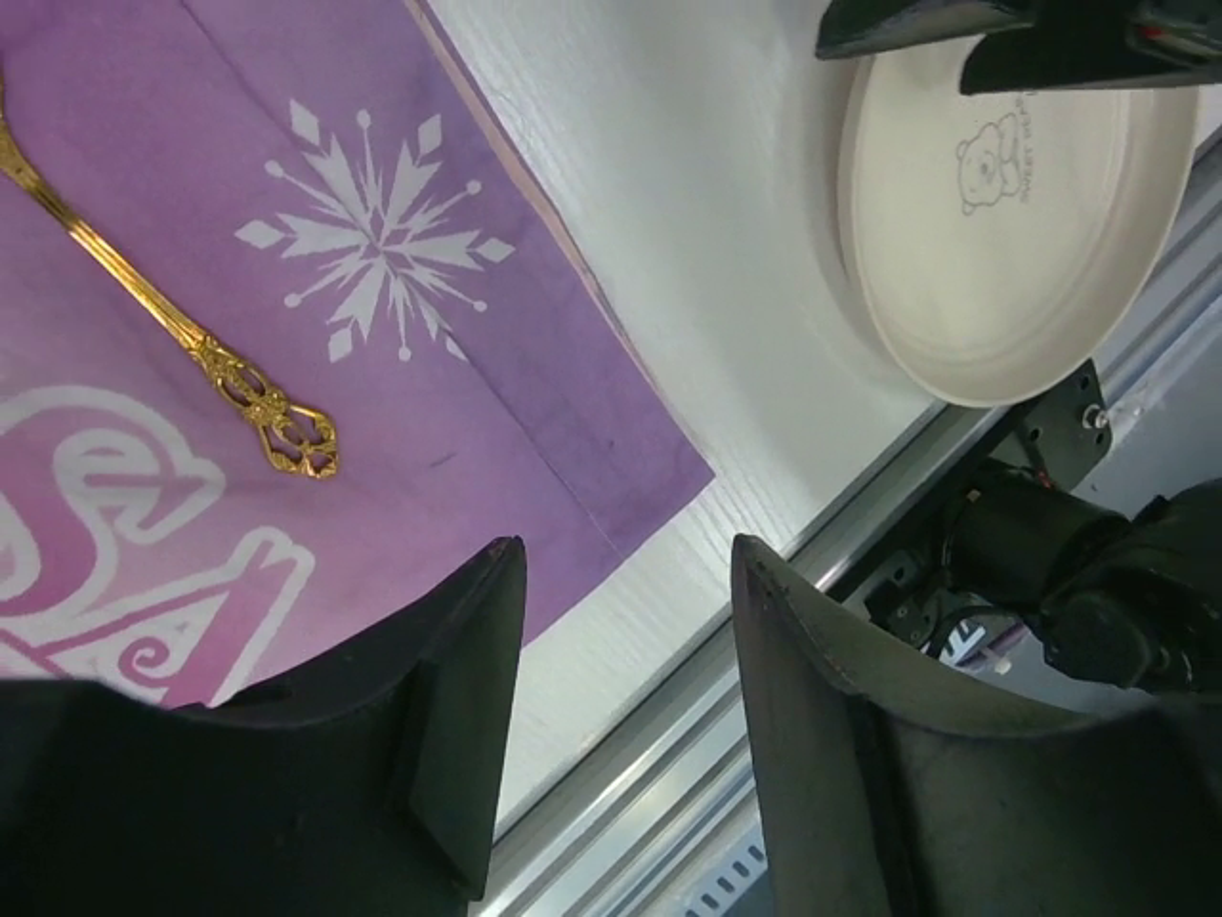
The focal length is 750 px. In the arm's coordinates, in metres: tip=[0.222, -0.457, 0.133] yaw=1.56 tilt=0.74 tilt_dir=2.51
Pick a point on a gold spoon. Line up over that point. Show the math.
Gold spoon: at (298, 444)
Going straight down, the gripper lands at: (470, 433)
Offset right in the picture ≈ -0.051 m
Offset up in the picture ≈ 0.002 m
Picture right, in the arm's axes = (cos(yaw), sin(yaw)) = (cos(1.56), sin(1.56)) = (0.011, 1.000)
Picture up, in the arm's axes = (-sin(yaw), cos(yaw)) = (-1.000, 0.011)
Move = offset right × picture right + offset up × picture up = -0.051 × (0.011, 1.000) + 0.002 × (-1.000, 0.011) = (-0.003, -0.051) m
New position = tip + move = (0.222, -0.457) + (-0.003, -0.051) = (0.219, -0.508) m
Length of the move = √((-0.003)² + (-0.051)²) = 0.051 m
Already lined up (within 0.02 m)? 0.051 ≥ 0.02, so no
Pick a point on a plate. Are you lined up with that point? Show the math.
Plate: at (1007, 218)
Going straight down, the gripper lands at: (470, 433)
Offset right in the picture ≈ 0.241 m
Offset up in the picture ≈ 0.068 m
Picture right, in the arm's axes = (cos(yaw), sin(yaw)) = (cos(1.56), sin(1.56)) = (0.011, 1.000)
Picture up, in the arm's axes = (-sin(yaw), cos(yaw)) = (-1.000, 0.011)
Move = offset right × picture right + offset up × picture up = 0.241 × (0.011, 1.000) + 0.068 × (-1.000, 0.011) = (-0.065, 0.242) m
New position = tip + move = (0.222, -0.457) + (-0.065, 0.242) = (0.157, -0.215) m
Length of the move = √((-0.065)² + 0.242²) = 0.251 m
Lined up (within 0.02 m)? 0.251 ≥ 0.02, so no
